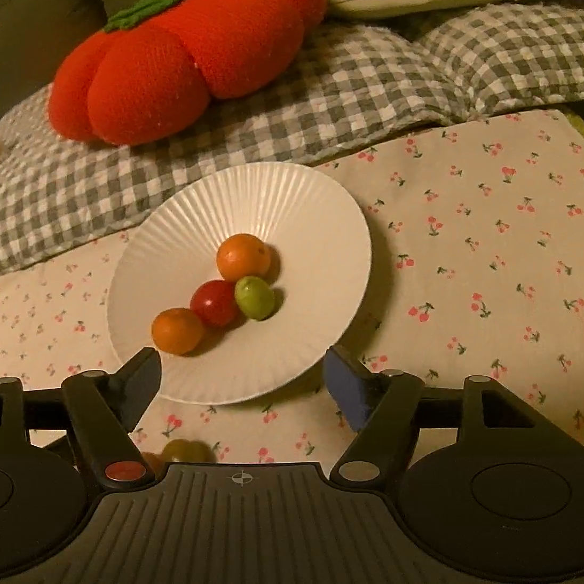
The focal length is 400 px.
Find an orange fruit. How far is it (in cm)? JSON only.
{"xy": [176, 329], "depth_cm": 27.0}
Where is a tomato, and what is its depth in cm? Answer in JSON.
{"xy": [214, 303], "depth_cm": 29.1}
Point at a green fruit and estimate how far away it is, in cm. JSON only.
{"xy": [256, 298], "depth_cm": 28.0}
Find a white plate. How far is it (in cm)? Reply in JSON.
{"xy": [297, 209], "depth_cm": 32.3}
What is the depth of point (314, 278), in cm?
29.0
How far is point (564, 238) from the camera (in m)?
0.232
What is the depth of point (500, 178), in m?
0.286
